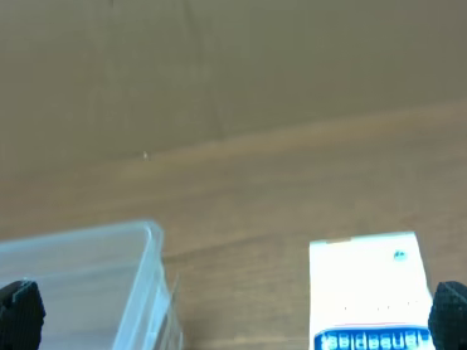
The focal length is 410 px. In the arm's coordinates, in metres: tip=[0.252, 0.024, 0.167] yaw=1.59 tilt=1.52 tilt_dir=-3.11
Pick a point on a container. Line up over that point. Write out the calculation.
Container: at (96, 268)
Going straight down, the gripper lands: below the picture
Gap right in the picture: about -0.134 m
Gap up in the picture: about 0.168 m
Picture right, in the arm's axes = (cos(yaw), sin(yaw)) = (cos(1.59), sin(1.59)) = (-0.019, 1.000)
Picture up, in the arm's axes = (-sin(yaw), cos(yaw)) = (-1.000, -0.019)
Move = gap right * picture right + gap up * picture up = -0.134 * (-0.019, 1.000) + 0.168 * (-1.000, -0.019) = (-0.165, -0.137) m
Target = tip + move = (0.252, 0.024) + (-0.165, -0.137) = (0.087, -0.113) m
Distance to move = sqrt((-0.165)^2 + (-0.137)^2) = 0.214 m
Lined up to begin with (within 0.02 m)? 0.214 >= 0.02, so no
